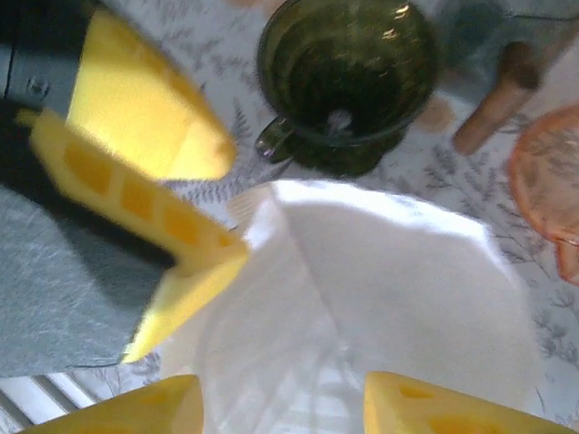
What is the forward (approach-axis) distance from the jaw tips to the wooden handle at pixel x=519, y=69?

Something like 17.1 centimeters.

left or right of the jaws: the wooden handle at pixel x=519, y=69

Right, as far as I can tell.

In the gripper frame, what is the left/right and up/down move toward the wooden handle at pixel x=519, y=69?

Move 12.9 centimeters to the right and 5.2 centimeters up.

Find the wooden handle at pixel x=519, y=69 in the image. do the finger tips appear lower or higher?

The finger tips are lower in the image.

